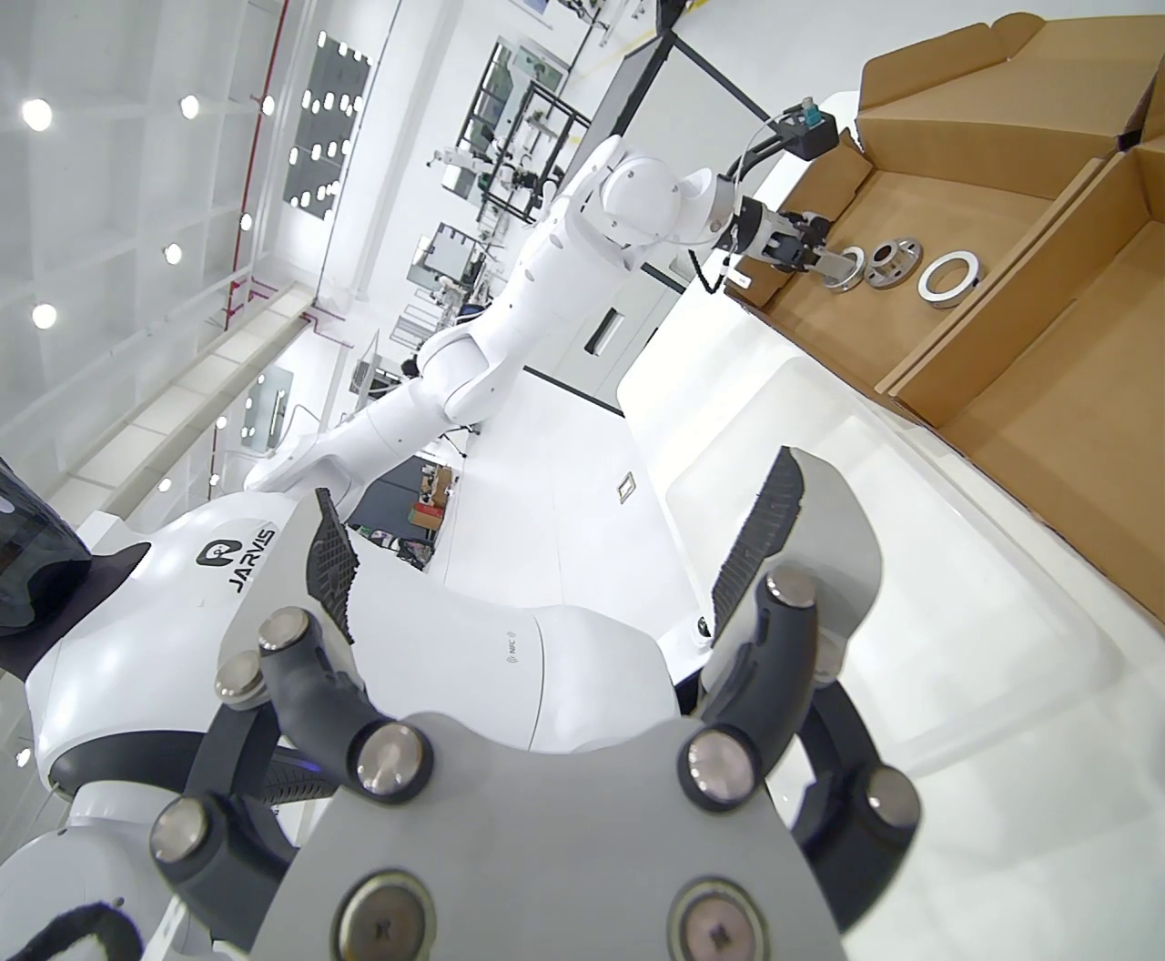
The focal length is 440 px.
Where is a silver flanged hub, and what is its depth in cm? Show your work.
Pixel: (896, 258)
Edges: (870, 284), (915, 239)
Apparent size = √((915 − 870)² + (284 − 239)²) = 64 px
Real size ≈ 5.9 cm
Depth = focal length × real size / apparent size = 440 × 5.9 / 64 = 40.6 cm
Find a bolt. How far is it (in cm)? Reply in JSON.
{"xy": [179, 829], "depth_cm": 5.7}
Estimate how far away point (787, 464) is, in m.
0.097
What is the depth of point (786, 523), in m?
0.081
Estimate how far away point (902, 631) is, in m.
0.317
